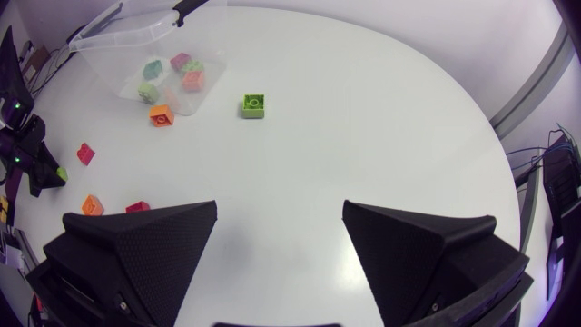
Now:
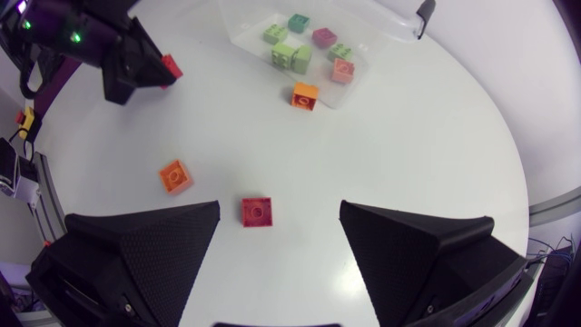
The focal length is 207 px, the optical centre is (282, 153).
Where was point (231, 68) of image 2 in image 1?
[118, 116]
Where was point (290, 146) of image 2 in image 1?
[158, 159]
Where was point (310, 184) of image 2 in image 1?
[176, 184]
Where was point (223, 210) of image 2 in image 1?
hidden
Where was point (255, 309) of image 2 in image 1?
hidden
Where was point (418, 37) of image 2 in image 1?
[179, 24]
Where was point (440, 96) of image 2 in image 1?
[314, 59]
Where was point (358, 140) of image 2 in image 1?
[214, 132]
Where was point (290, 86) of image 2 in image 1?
[158, 112]
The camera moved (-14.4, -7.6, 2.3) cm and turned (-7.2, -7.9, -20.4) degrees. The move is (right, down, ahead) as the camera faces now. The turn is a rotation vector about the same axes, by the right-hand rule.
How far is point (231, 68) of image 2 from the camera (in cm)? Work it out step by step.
In image 1: (118, 116)
Lens distortion: too large to triangulate
Depth by eye: about 30.5 cm
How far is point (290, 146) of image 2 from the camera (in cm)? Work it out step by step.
In image 1: (158, 159)
Lens distortion: too large to triangulate
Depth by eye: about 26.6 cm
